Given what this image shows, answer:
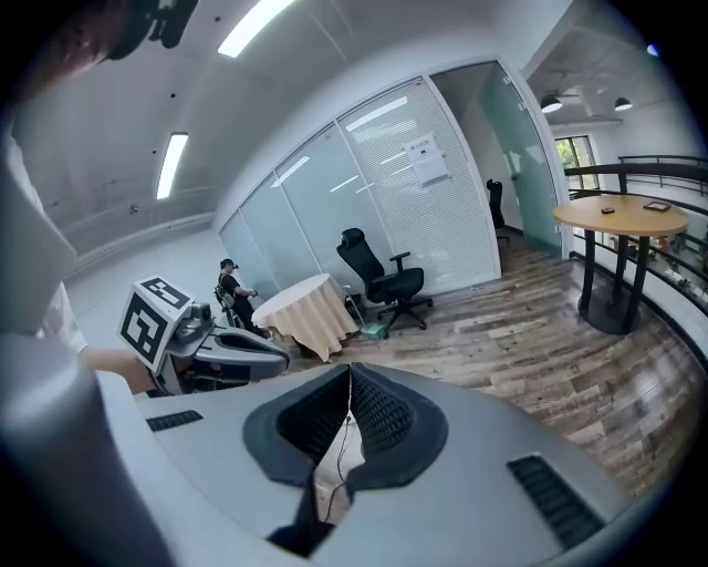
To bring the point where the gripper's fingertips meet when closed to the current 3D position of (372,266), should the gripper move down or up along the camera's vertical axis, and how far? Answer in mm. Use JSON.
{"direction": "up", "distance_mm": 197}

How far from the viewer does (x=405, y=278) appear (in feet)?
5.10

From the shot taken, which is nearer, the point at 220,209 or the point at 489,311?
the point at 489,311

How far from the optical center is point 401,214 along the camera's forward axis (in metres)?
1.72

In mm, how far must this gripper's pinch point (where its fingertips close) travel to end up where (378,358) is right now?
1462

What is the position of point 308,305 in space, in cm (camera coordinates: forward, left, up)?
(148.3, 39.7, -22.8)

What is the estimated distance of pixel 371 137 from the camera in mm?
1481

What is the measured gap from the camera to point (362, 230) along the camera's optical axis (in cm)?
175.7

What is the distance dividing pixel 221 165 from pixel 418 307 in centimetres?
408.1

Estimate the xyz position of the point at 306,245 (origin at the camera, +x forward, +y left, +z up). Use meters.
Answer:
(2.318, 0.639, 0.496)

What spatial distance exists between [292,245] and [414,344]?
2089 millimetres

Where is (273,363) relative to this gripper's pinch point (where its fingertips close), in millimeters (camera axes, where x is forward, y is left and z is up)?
(60, 80, -41)

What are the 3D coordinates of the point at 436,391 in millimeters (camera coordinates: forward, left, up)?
(69, -42, -56)

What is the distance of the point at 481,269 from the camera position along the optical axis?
1.60 m

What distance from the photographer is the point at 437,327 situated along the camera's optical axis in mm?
1408

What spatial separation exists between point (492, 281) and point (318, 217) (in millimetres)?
2250

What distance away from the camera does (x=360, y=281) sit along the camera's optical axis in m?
2.23

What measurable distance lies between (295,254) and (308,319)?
1.31 m

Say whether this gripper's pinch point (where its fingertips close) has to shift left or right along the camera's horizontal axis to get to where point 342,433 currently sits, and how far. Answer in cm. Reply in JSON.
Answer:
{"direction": "left", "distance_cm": 5.4}

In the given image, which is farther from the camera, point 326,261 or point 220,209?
point 220,209

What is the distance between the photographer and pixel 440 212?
1.56 meters

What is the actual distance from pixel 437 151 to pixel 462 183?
412 mm

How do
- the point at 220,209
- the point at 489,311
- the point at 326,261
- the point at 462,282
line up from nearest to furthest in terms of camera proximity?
the point at 489,311, the point at 462,282, the point at 326,261, the point at 220,209

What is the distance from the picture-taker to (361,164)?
164.0 centimetres

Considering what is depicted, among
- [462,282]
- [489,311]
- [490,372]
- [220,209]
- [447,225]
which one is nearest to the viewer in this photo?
[490,372]

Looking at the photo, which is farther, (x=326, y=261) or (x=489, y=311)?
(x=326, y=261)

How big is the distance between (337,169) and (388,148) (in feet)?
2.04
